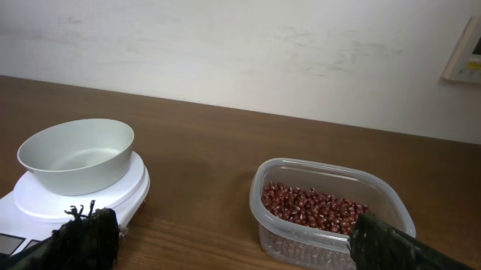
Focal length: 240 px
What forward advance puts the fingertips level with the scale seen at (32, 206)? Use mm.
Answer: 134 mm
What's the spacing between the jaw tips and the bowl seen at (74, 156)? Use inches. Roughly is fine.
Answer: 13 in
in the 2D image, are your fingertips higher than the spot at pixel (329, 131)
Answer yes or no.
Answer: no
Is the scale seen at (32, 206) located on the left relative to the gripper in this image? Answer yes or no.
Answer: yes
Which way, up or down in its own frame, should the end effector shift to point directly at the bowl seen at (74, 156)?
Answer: down
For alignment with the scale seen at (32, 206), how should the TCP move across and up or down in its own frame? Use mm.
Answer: left: 226 mm, then down: 111 mm
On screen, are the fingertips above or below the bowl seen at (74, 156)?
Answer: below
